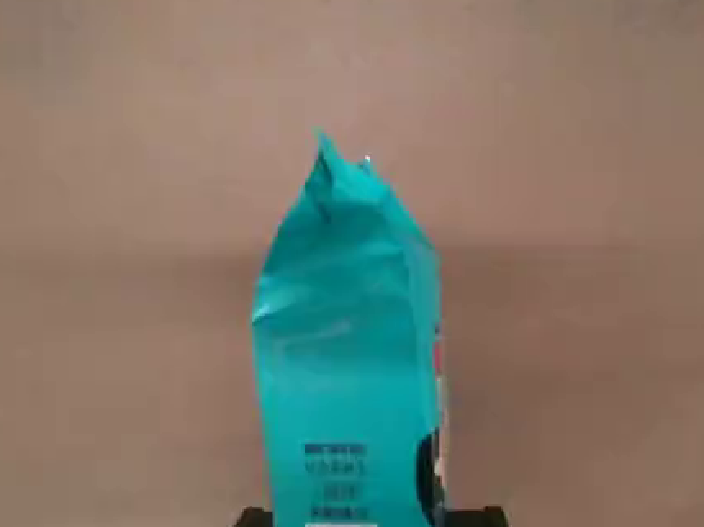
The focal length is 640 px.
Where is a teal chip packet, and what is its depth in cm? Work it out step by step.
Location: (349, 297)
Edge pixels: (264, 430), (439, 427)
Span in the image = √((439 - 264)² + (430 - 427)²) = 175 px
Physical span ≈ 2.9 cm
Depth = focal length · physical span / span in the image = 640 · 2.9 / 175 = 10.6 cm
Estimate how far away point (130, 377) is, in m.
0.265
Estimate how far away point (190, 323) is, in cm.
26.3
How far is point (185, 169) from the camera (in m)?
0.247
